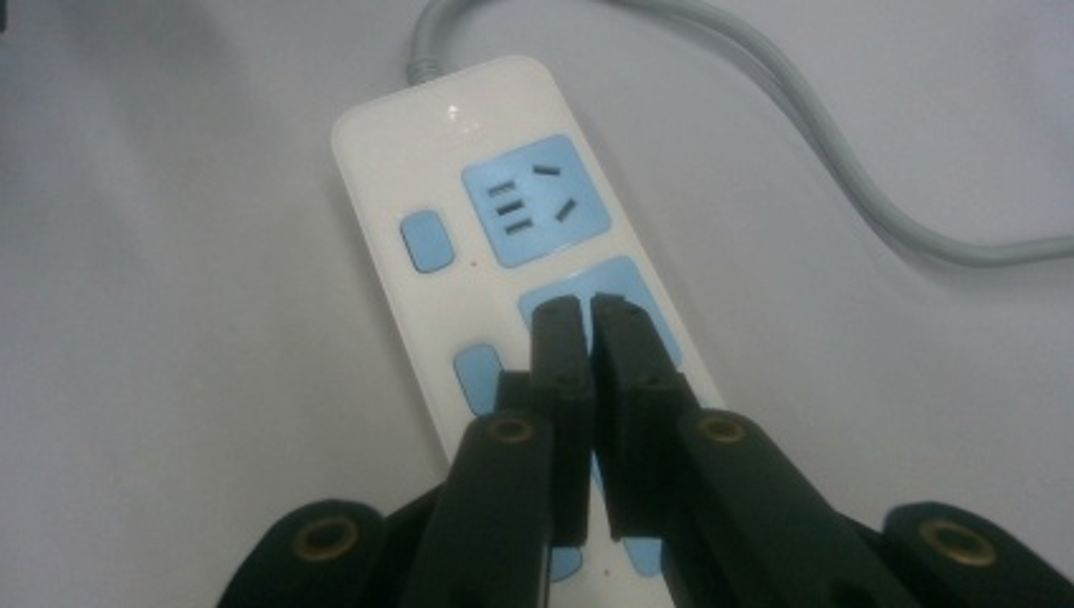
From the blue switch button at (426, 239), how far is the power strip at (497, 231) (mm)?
20 mm.
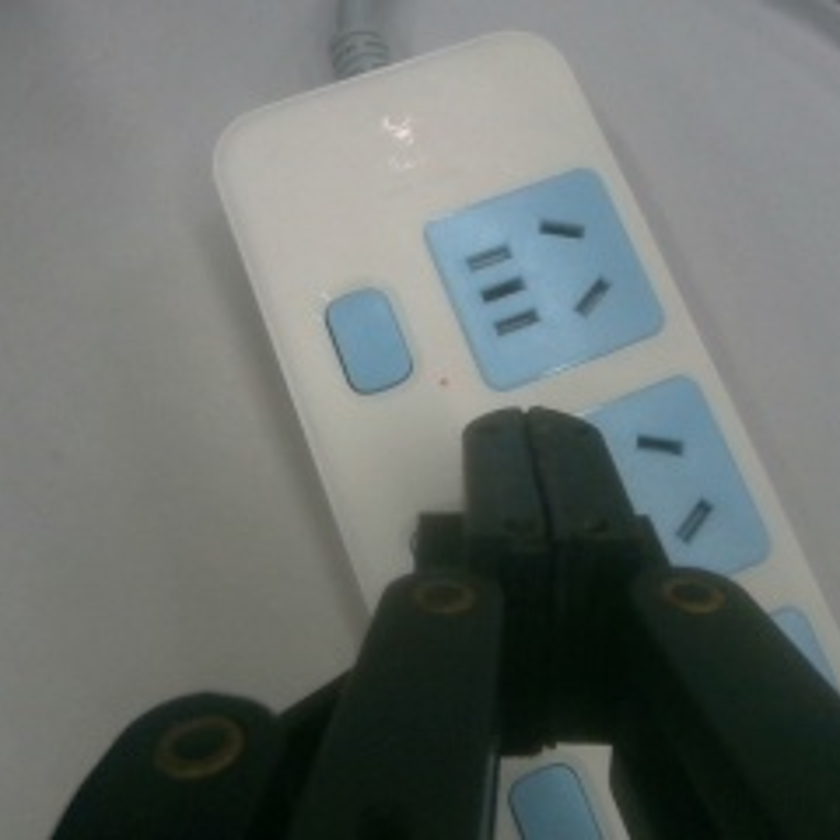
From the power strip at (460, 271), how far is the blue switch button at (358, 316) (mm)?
19 mm.
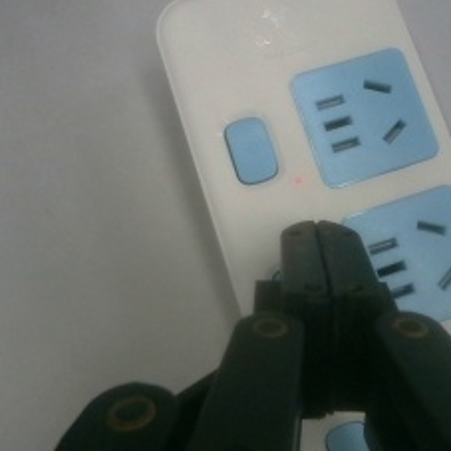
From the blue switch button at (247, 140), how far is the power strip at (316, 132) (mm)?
19 mm.
